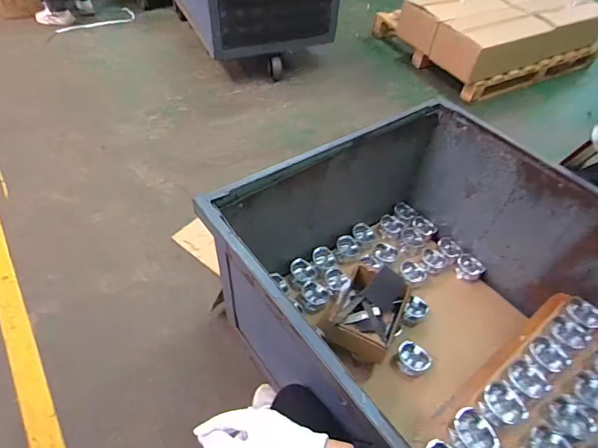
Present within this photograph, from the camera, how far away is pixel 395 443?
498mm

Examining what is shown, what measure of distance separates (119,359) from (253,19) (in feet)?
5.553

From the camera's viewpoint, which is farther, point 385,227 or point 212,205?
point 385,227

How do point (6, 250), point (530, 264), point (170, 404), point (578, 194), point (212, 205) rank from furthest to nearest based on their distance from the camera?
point (6, 250), point (170, 404), point (530, 264), point (578, 194), point (212, 205)

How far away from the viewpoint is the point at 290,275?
3.570ft

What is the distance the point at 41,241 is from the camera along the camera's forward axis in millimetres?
1468

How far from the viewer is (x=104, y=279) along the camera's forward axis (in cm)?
138.7

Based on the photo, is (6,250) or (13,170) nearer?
(6,250)

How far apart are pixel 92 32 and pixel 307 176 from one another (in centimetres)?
212.5

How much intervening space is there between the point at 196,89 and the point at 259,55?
1.501 ft

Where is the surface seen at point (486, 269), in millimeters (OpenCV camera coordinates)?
(548, 133, 1150)

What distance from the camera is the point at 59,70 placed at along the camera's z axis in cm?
224.9

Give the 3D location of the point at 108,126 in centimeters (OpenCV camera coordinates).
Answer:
(-103.9, -53.2, 214.3)

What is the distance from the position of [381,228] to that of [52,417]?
1096 millimetres

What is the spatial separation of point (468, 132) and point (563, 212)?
0.303 m

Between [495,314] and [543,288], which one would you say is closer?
[543,288]

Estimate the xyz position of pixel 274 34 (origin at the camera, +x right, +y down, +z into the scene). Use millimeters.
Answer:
(-130, -1017, 2110)

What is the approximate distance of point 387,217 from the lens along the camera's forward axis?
4.108ft

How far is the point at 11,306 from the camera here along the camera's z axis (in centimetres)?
129.7

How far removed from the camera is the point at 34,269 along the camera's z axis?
1.392 meters

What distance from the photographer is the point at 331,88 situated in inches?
94.56

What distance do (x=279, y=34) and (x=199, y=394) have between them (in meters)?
1.810

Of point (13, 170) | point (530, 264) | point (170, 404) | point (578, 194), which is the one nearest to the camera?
point (578, 194)
